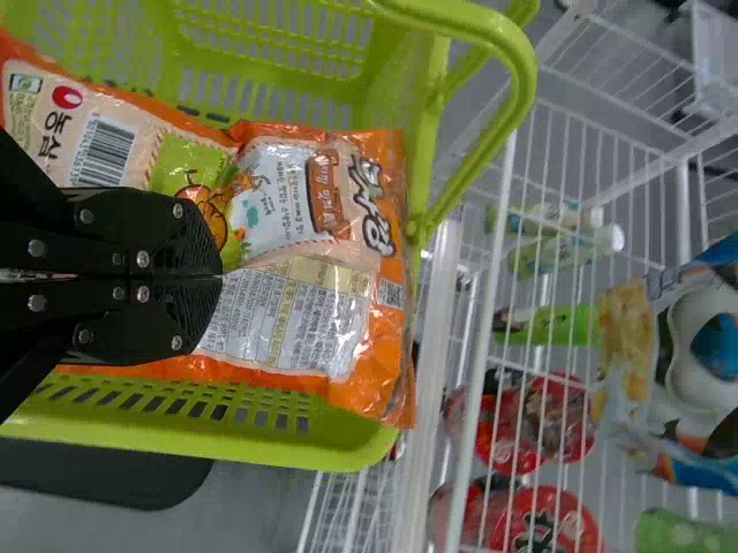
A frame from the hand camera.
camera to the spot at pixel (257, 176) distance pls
20.9 centimeters
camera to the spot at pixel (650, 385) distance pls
40.5 centimeters
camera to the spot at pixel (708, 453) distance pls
35.6 centimeters
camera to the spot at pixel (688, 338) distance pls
38.7 centimeters
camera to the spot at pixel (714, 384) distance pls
36.1 centimeters
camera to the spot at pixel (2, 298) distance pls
8.5 centimeters
